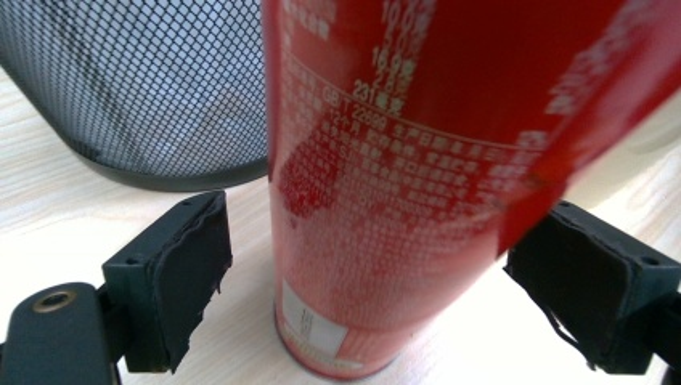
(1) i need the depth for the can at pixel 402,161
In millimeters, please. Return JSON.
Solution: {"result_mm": 57}
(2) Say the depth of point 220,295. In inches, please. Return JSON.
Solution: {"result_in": 6.8}
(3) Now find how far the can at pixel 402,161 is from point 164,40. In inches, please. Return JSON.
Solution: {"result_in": 4.8}
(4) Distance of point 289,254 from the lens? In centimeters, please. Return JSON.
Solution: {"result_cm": 9.6}
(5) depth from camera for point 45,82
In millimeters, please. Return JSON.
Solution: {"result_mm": 152}
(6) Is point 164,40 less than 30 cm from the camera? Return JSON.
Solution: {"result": true}
